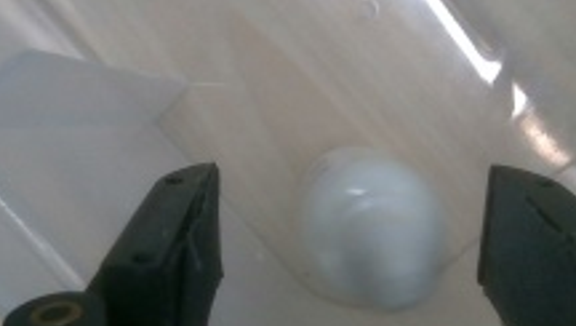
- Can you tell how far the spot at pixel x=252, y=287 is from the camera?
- 18.0 cm
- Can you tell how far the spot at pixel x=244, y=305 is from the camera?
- 18.1 cm
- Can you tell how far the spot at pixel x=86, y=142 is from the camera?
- 18.0 cm
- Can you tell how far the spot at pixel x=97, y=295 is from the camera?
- 6.9 cm
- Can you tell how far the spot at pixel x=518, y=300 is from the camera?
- 8.9 cm
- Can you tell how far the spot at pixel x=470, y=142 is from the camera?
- 17.1 cm
